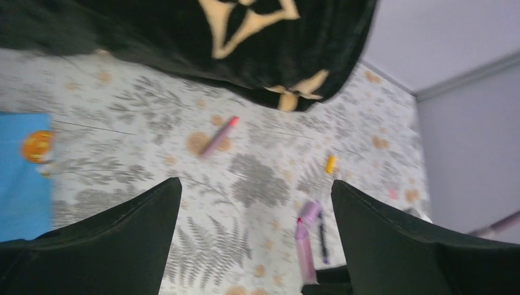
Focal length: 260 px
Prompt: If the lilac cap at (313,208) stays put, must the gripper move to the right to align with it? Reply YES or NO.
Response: YES.

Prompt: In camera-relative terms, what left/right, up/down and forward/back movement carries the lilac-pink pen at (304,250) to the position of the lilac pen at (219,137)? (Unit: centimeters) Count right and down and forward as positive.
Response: (-12.3, -14.9, +8.6)

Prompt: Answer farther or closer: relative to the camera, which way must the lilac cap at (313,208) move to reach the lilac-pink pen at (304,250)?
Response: closer

